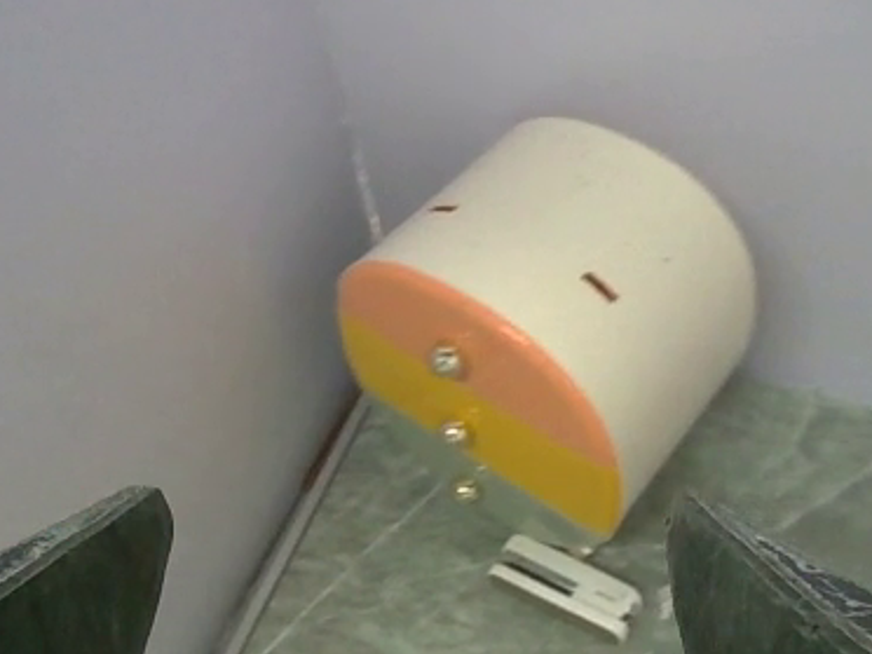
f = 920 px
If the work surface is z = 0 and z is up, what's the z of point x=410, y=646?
0.0 centimetres
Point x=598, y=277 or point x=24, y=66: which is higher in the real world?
point x=24, y=66
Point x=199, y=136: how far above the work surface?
30.5 centimetres
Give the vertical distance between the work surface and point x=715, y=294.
19.9 centimetres
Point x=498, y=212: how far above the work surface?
25.2 centimetres
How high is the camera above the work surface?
63.7 centimetres
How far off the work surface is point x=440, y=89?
23.8 centimetres
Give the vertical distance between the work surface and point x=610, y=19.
30.8 centimetres
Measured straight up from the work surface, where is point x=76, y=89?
38.5 centimetres
